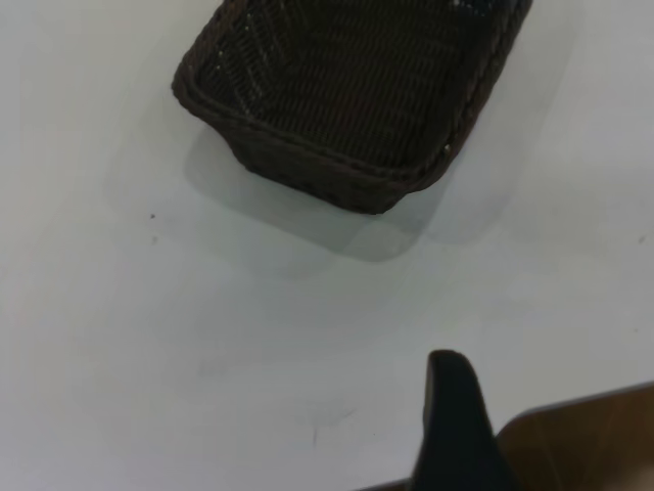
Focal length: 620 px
If you stretched a string from the spot at (384, 434) straight to the basket near (354, 91), how long would it be?
27.8 cm
Compute the depth of the spot at (271, 20) in camera coordinates.
50.0 cm
How much extra depth does the basket near (354, 91) have over the spot at (384, 434)?
11.5 cm
Please tell me the depth of the spot at (639, 41) as seen from the camera.
55.7 cm
